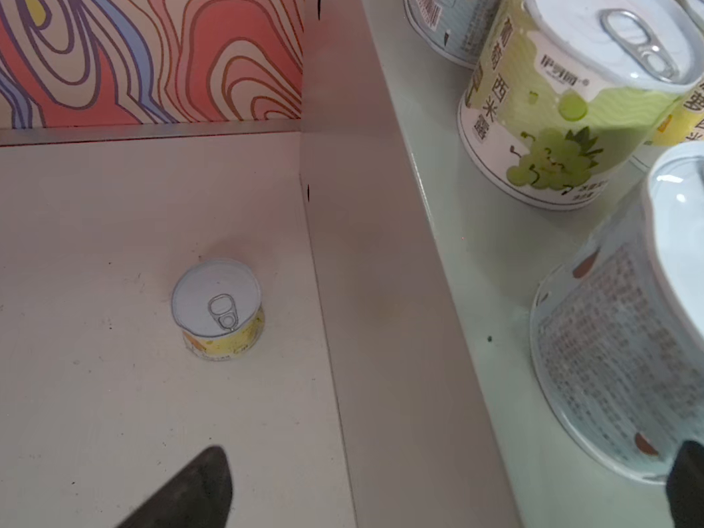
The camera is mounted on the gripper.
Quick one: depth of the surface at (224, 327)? 44.0 cm
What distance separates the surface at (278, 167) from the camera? 60.0 cm
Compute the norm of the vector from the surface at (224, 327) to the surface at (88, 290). 16.0 cm
